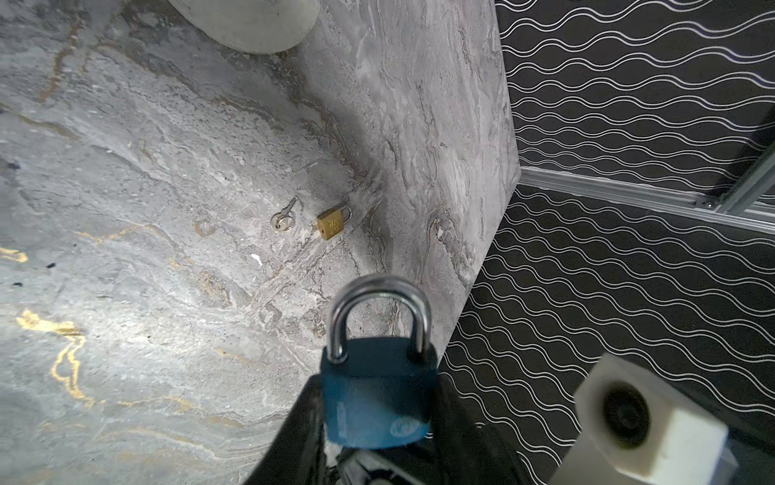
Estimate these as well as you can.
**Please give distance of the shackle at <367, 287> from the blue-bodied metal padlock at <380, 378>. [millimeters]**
26 mm.

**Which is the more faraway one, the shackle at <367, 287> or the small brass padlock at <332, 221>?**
The small brass padlock.

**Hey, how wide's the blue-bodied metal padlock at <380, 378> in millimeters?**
36 mm.

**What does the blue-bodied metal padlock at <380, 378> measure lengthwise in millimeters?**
51 mm.

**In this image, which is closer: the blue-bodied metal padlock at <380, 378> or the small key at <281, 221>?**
The blue-bodied metal padlock.

